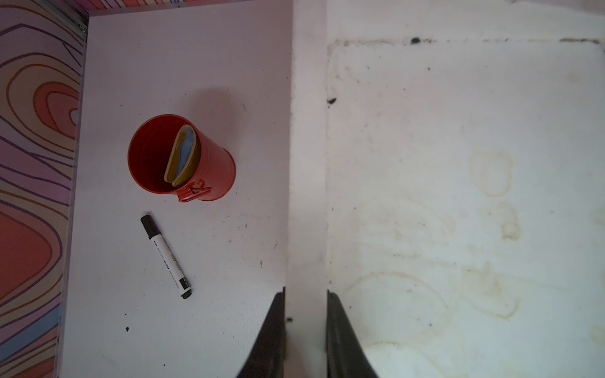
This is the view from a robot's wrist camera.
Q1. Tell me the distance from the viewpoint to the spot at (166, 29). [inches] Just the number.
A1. 16.3

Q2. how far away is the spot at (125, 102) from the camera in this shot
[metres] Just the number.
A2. 0.399

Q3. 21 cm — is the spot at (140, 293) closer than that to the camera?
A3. no

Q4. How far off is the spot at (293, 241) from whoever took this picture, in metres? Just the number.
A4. 0.083

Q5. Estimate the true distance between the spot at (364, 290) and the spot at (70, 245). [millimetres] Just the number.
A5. 518

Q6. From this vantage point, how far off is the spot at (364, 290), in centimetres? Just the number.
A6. 12.1

